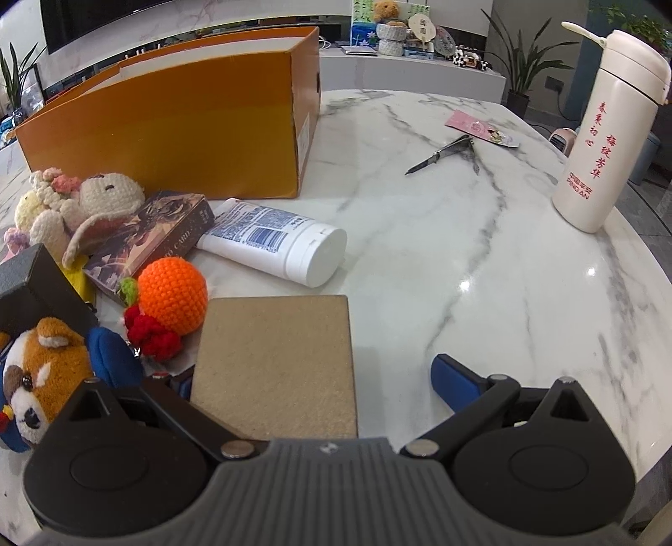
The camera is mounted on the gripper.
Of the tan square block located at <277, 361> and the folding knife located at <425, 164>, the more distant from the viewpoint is the folding knife.
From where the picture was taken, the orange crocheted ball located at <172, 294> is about 13.8 cm away.
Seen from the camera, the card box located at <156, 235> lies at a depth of 17.1 cm.
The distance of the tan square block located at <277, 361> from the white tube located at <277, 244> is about 8.8 cm.
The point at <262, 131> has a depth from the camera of 19.3 cm.
